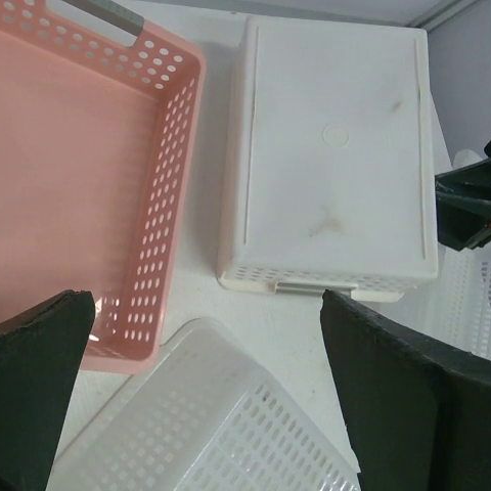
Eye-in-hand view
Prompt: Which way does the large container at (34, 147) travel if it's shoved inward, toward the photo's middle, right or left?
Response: right

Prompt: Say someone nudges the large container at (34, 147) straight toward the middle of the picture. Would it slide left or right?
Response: right

